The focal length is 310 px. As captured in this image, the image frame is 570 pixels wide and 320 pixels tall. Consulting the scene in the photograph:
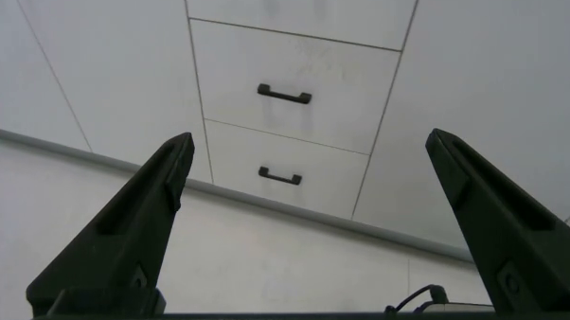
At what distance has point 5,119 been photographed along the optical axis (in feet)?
3.133

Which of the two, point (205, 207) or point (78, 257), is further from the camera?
point (205, 207)

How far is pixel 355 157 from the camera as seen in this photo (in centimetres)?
63.6

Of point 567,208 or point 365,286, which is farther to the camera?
point 365,286

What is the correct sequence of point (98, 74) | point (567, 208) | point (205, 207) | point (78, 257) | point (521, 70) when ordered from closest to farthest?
point (78, 257) → point (521, 70) → point (567, 208) → point (98, 74) → point (205, 207)

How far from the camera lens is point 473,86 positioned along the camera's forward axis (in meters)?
0.484

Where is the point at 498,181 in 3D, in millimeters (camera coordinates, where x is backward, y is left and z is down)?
(-95, -66, 7)

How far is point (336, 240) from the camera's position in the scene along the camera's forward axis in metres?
0.817

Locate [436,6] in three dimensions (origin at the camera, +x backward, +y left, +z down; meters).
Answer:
(-0.433, -0.213, -0.217)

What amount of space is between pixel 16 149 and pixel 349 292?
1.137 metres

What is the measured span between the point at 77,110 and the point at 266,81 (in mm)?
555

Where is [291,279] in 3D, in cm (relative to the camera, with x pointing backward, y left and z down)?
(-74.8, -1.6, 29.0)

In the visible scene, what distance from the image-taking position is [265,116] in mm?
640

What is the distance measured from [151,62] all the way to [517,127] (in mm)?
690

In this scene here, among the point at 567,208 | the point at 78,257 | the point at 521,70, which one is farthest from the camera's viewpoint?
the point at 567,208

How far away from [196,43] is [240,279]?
1.757 feet

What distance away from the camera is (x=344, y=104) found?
1.871ft

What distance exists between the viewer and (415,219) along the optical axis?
690mm

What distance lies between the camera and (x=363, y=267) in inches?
30.27

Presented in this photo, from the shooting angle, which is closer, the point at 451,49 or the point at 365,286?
the point at 451,49

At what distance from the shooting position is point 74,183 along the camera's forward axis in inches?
37.16

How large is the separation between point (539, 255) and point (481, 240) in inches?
0.92

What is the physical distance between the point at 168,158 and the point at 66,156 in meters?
1.123
